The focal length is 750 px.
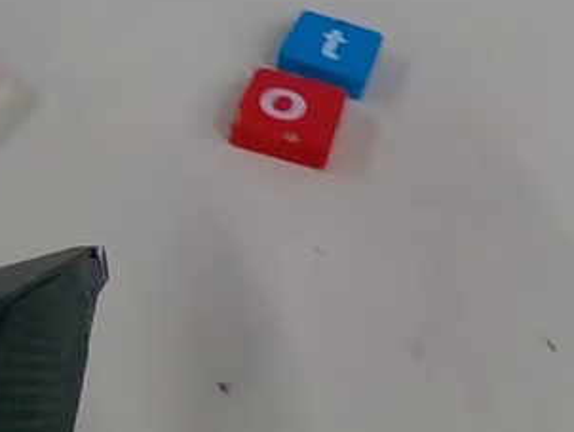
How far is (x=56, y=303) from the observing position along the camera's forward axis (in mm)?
87

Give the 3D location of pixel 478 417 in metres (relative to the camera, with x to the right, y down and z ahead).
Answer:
(0.046, 0.049, 0.180)

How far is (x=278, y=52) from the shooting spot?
0.907ft

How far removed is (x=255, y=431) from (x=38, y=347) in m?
0.104

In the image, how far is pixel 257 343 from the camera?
0.193 m

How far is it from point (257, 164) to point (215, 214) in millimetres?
25

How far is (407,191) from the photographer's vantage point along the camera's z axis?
23.8cm

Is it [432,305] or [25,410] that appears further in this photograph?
[432,305]

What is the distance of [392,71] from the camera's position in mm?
279

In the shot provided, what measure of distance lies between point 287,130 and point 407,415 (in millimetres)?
95

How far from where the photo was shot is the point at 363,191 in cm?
23.6

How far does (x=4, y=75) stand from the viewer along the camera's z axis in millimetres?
248

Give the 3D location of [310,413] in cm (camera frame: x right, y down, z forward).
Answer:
(0.6, 4.8, 18.0)

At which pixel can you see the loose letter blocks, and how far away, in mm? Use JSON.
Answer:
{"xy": [306, 88], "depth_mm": 243}

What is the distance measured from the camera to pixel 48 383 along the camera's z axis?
0.083 m

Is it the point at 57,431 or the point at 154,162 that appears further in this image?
the point at 154,162

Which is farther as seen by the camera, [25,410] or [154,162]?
[154,162]
